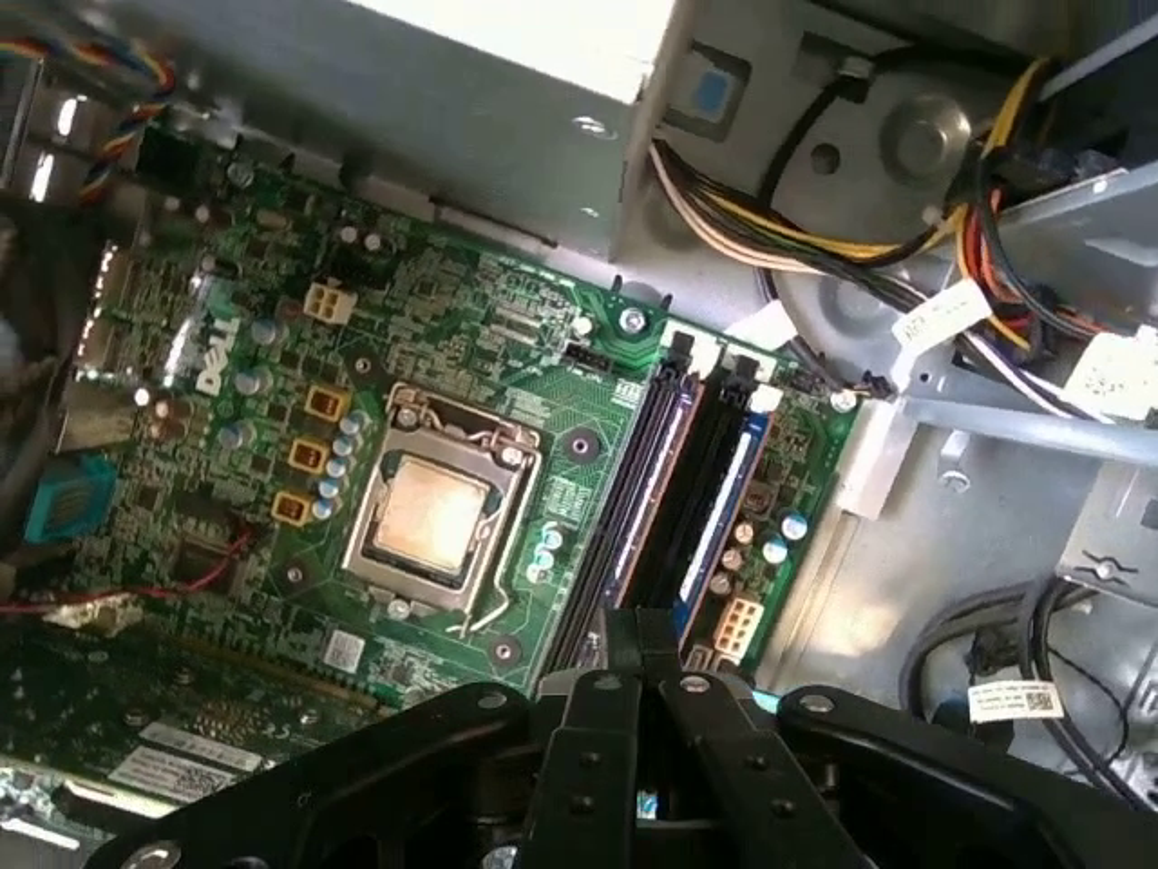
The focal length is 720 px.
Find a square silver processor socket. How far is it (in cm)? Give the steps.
Position in the image: (435, 516)
Endpoints: (407, 600), (473, 406)
Size in the image = sqrt((473 - 407)^2 + (600 - 406)^2) = 205 px
Real size ≈ 6.8 cm
Distance from the camera = focal length * real size / size in the image = 720 * 6.8 / 205 = 23.9 cm
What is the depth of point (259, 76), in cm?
14.7
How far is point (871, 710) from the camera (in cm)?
11.1
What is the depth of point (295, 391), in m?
0.232
